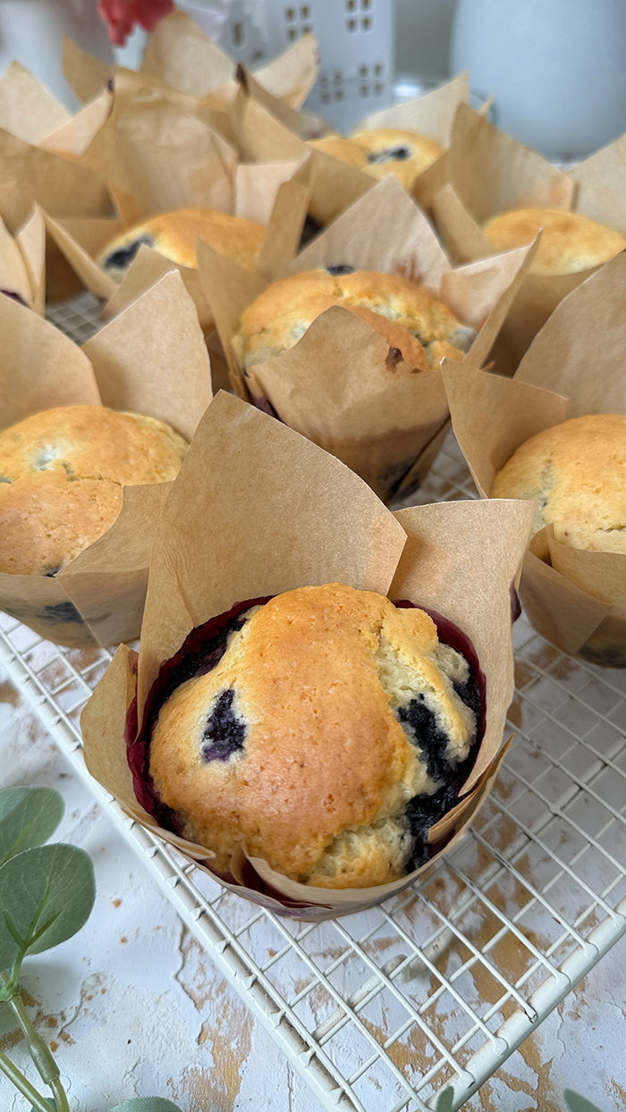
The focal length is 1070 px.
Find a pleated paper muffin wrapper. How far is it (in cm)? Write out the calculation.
Position in the image: (295, 548)
Opposite edges: (122, 802), (442, 504)
Apparent span = sqrt((442 - 122)**2 + (802 - 504)**2) = 437 px
Actual span ~ 8.7 cm
Distance from the camera = focal length * actual span / apparent span = 1070 * 8.7 / 437 = 21.3 cm
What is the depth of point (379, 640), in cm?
20.8
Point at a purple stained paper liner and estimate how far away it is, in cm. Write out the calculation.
Position in the image: (205, 661)
Opposite edges: (124, 735), (485, 702)
Apparent span = sqrt((485 - 124)**2 + (735 - 702)**2) = 363 px
Actual span ~ 7.2 cm
Distance from the camera = focal length * actual span / apparent span = 1070 * 7.2 / 363 = 21.2 cm
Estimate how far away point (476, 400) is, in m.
0.23
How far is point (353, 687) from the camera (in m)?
0.20
